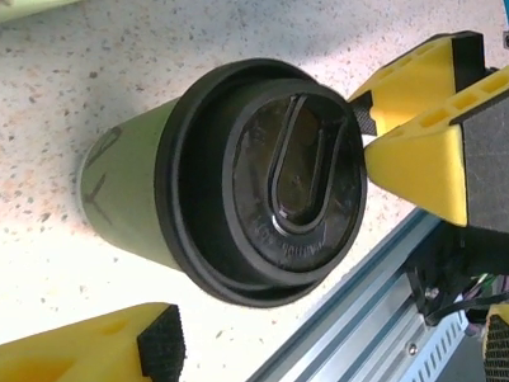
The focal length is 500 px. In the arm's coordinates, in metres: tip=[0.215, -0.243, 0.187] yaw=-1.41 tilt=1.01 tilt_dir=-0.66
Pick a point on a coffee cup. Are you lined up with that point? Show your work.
Coffee cup: pixel (250, 185)
Spot straight below the gripper: (16, 264)
Gap right in the picture ≈ 0.026 m
Gap up in the picture ≈ 0.030 m
Picture right, in the arm's axes = (cos(yaw), sin(yaw)) = (cos(-1.41), sin(-1.41)) = (0.160, -0.987)
Picture up, in the arm's axes = (-sin(yaw), cos(yaw)) = (0.987, 0.160)
Move = gap right × picture right + gap up × picture up = 0.026 × (0.160, -0.987) + 0.030 × (0.987, 0.160) = (0.034, -0.021) m
Target = tip + move = (0.215, -0.243) + (0.034, -0.021) = (0.249, -0.264) m
Distance to move = √(0.034² + (-0.021)²) = 0.040 m
Lined up (within 0.02 m)? 0.040 ≥ 0.02, so no
